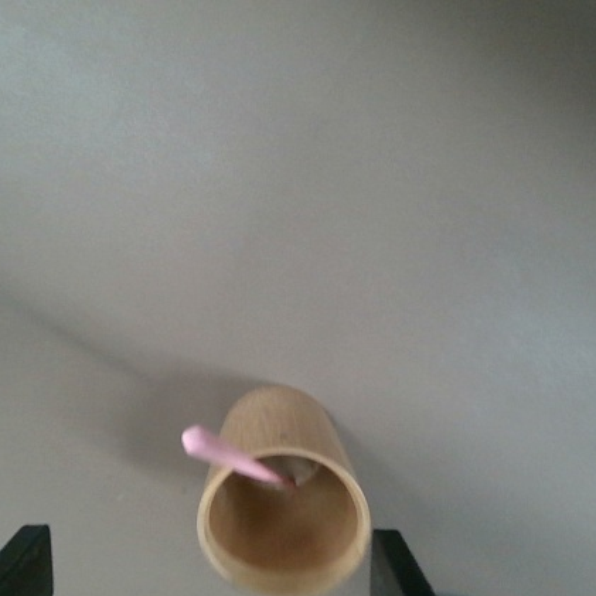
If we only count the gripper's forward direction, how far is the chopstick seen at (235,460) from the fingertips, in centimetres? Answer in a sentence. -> Projected onto the approach axis, the distance from the fingertips to the chopstick seen at (235,460) comes to 8.9 centimetres.
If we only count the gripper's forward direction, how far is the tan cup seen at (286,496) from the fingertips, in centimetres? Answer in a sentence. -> Projected onto the approach axis, the distance from the fingertips to the tan cup seen at (286,496) comes to 19.6 centimetres.
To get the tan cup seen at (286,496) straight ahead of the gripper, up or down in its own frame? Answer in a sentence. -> To aim directly at the tan cup seen at (286,496), the end effector must shift, in its own frame, down.
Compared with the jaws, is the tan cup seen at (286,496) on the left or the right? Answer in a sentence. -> The tan cup seen at (286,496) is positioned to the gripper's right.
